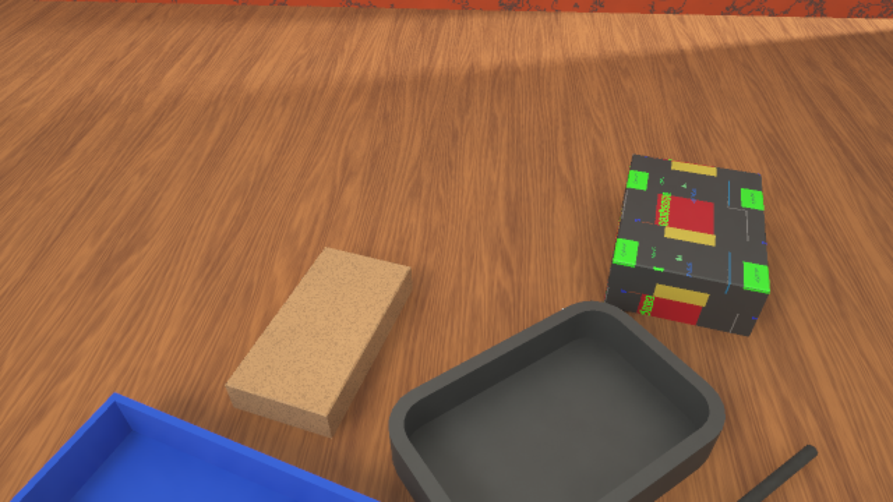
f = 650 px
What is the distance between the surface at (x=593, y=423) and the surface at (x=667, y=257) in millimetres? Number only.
103
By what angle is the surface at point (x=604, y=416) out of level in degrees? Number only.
0
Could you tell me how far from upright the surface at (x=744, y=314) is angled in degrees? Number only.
0
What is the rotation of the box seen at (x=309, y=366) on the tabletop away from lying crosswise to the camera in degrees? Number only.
71
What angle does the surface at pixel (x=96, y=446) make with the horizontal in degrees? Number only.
90
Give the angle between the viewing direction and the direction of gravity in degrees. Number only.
48
